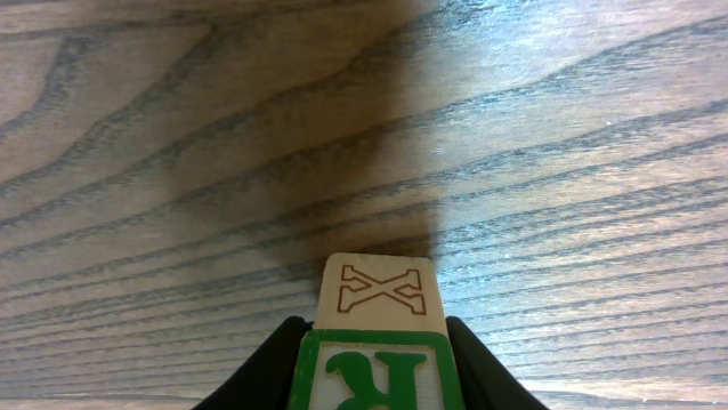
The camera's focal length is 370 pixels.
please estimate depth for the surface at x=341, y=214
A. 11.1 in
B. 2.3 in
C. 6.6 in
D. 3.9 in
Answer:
D
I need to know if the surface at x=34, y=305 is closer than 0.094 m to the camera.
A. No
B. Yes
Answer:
A
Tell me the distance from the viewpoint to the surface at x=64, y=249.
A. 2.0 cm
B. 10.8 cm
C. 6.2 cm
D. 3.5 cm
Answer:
B
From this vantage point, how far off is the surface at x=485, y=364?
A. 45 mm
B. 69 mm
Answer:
B
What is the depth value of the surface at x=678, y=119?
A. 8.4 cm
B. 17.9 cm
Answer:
A
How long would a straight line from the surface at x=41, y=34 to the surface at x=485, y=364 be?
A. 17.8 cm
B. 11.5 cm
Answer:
B
